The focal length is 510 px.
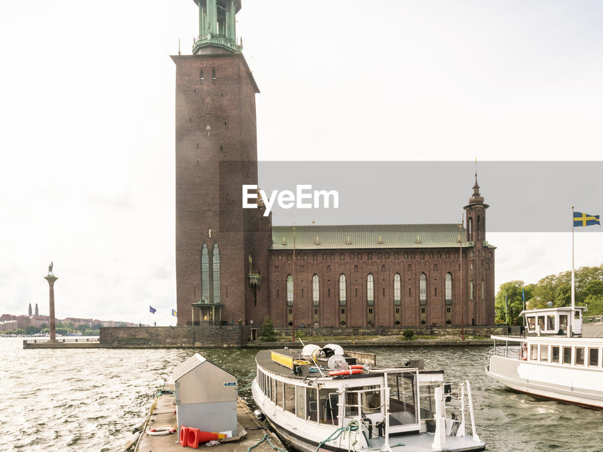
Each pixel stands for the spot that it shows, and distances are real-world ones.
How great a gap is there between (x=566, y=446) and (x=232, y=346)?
200 feet

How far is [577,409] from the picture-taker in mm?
28423

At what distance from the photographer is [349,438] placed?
13491mm

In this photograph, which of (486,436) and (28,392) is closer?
(486,436)

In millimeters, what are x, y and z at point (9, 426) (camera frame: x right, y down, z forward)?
(-15830, 10963, 29945)

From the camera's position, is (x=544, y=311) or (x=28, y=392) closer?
(x=544, y=311)

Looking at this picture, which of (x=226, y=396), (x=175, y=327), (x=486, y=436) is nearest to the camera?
(x=226, y=396)

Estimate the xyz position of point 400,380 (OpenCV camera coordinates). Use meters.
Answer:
(3.16, 4.88, 16.04)

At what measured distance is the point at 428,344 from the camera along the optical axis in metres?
74.1

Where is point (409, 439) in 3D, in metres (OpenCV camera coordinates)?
(3.23, 6.35, 15.15)

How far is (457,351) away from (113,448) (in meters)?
51.1

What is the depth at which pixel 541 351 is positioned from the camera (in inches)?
1300

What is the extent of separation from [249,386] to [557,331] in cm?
2136

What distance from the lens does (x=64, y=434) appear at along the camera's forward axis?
27.1 meters

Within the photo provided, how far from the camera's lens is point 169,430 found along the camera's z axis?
1954 cm

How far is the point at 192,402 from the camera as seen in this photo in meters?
18.3

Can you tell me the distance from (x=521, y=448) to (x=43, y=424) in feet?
81.9

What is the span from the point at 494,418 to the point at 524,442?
462 centimetres

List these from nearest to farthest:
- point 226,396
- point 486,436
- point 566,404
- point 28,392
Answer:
point 226,396
point 486,436
point 566,404
point 28,392

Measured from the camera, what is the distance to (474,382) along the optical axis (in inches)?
1507

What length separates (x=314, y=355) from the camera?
20.9 metres

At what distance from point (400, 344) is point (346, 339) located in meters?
9.62

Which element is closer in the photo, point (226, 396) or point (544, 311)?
point (226, 396)
